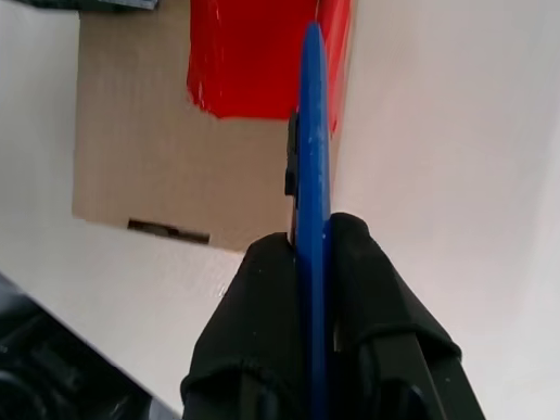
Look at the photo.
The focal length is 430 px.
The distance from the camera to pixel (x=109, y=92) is 15.1 cm.
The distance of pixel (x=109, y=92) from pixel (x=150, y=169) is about 3.1 cm.
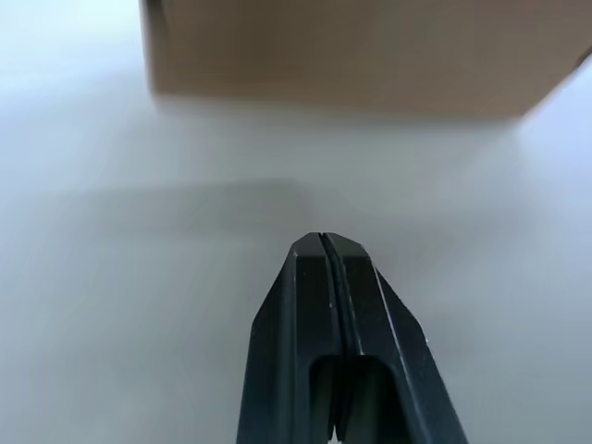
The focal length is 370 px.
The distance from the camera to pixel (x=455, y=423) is 5.3 cm.
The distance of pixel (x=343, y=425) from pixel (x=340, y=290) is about 2.3 cm.
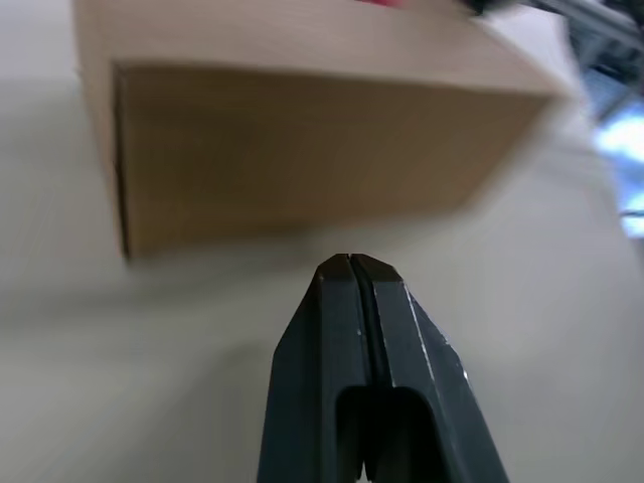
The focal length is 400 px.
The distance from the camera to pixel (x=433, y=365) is 6.0 cm.
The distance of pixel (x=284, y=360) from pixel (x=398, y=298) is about 2.2 cm.
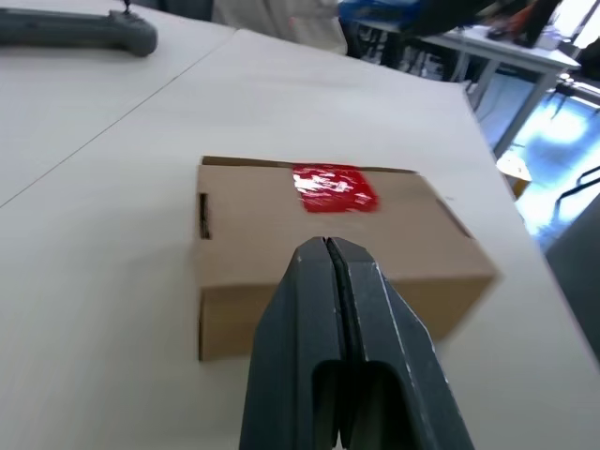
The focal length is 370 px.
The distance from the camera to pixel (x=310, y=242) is 8.8 cm.
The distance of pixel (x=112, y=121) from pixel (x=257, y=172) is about 23.2 cm.
